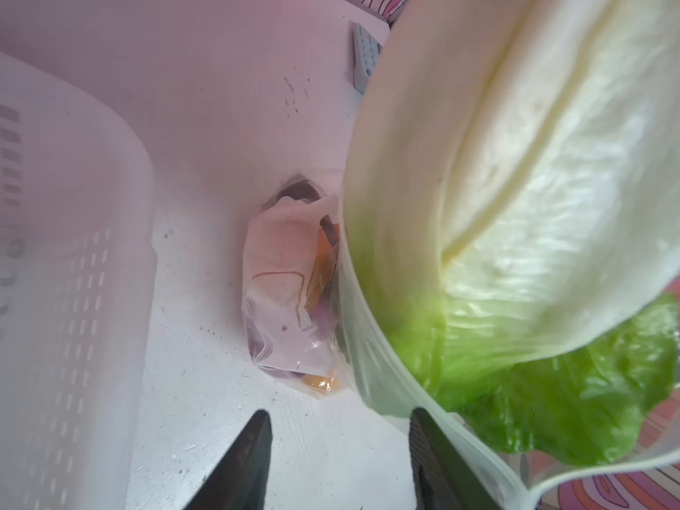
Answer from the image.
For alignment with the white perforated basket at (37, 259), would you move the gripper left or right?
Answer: left
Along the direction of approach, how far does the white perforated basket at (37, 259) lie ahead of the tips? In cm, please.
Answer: 10.6 cm
